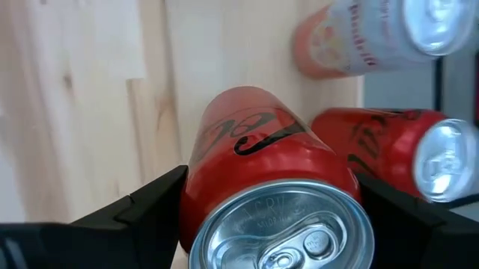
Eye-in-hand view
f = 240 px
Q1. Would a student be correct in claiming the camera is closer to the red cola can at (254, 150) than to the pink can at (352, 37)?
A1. Yes.

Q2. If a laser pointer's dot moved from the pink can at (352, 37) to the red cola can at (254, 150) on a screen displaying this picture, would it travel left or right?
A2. Left.

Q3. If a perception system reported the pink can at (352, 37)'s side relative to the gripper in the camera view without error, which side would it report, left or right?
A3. Right.

